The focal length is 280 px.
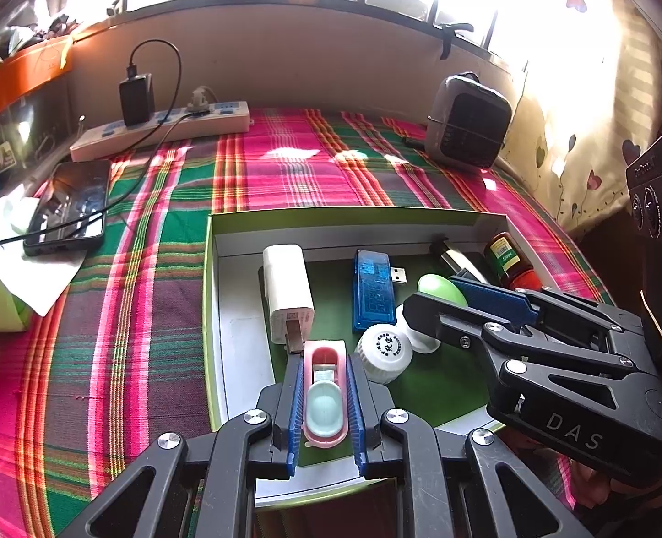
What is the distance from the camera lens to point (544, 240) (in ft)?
0.967

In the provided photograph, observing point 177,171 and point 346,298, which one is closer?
point 346,298

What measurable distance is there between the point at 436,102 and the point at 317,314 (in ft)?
1.077

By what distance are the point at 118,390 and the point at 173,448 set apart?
0.084m

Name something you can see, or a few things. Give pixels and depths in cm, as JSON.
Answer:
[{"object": "small pink case", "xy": [325, 393], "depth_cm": 10.6}, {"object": "white screw cap", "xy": [384, 351], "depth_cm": 12.8}, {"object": "white charger", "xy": [287, 294], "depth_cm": 12.3}, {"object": "green box", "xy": [345, 216], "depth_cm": 17.7}, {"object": "small heater", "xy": [467, 120], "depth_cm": 30.5}, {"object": "power strip", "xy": [162, 132], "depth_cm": 27.6}]

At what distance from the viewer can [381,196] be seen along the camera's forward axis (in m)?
0.260

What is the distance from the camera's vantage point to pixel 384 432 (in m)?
0.073

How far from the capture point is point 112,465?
78 mm

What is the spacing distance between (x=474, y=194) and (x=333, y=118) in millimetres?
247

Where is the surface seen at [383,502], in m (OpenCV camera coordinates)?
(0.025, 0.106, 0.095)

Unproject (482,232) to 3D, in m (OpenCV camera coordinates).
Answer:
(0.135, -0.034, 0.224)

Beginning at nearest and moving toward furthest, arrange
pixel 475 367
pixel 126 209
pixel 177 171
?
1. pixel 475 367
2. pixel 126 209
3. pixel 177 171

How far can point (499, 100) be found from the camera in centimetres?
28.3

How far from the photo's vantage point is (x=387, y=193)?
0.875 feet

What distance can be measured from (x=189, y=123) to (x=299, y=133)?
14.3 cm

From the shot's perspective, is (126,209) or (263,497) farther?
(126,209)

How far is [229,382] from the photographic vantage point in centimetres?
12.1

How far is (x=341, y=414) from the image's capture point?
0.102 meters
